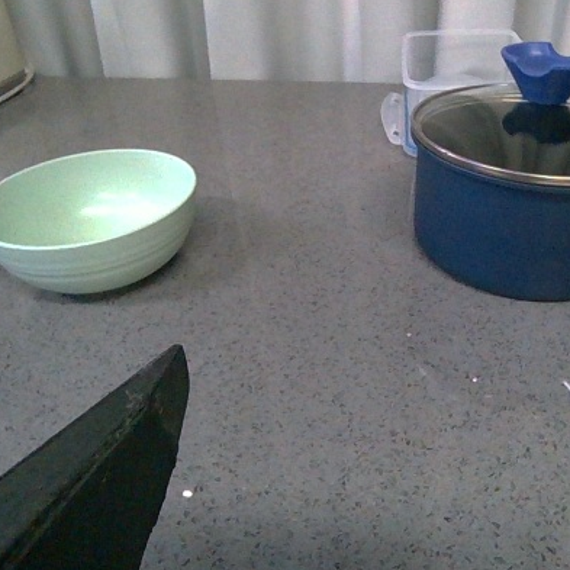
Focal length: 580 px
Question: Is the green bowl at (81, 224) closer to the image's right edge than to its left edge?
Answer: no

Question: Which way should the green bowl at (81, 224) slide to reach the nearer side edge of the photo, right or left?
Answer: left

